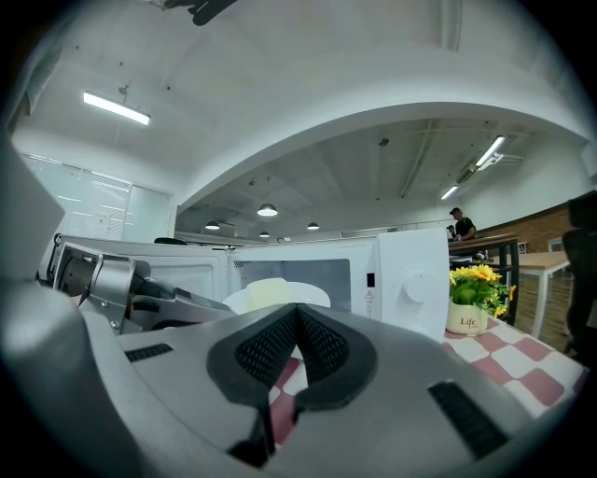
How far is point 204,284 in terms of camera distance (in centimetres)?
27.7

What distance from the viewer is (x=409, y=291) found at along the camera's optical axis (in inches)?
5.48

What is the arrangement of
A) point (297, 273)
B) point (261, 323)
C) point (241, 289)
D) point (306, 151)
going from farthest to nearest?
point (306, 151) → point (297, 273) → point (241, 289) → point (261, 323)

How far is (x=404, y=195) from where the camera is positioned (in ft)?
14.471

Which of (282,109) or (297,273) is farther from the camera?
(282,109)

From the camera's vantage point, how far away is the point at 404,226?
4682 millimetres

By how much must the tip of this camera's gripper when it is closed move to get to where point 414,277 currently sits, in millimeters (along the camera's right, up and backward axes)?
(152, 2, -38)

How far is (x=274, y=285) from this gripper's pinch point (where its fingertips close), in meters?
0.096

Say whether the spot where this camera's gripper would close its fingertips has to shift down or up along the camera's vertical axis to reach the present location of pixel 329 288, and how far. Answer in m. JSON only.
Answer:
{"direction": "down", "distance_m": 0.133}

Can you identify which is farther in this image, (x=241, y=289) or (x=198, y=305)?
(x=241, y=289)

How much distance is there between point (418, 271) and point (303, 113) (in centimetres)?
175.5

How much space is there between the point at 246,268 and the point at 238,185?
3.914m

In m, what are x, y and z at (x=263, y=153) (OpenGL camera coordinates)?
(-0.424, 0.975, -1.479)

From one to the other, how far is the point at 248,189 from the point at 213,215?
2176mm

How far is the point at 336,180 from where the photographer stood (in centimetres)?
390.6

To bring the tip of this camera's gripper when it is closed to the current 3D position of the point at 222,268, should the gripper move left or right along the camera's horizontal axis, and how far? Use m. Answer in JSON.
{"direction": "left", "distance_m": 0.181}

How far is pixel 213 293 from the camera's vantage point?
11.29 inches

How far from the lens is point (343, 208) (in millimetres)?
5518

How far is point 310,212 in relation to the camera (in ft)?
19.635

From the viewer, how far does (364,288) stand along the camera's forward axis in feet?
0.670

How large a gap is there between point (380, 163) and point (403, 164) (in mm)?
698

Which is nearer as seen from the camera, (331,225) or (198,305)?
(198,305)

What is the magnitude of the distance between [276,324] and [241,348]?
29 millimetres

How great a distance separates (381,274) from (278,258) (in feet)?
0.621

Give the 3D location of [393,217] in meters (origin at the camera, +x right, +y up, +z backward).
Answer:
(3.624, 0.772, -4.851)

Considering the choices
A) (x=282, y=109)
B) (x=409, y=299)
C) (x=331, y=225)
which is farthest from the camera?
(x=331, y=225)

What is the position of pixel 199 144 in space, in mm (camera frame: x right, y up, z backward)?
(-2242, 2068, -2402)
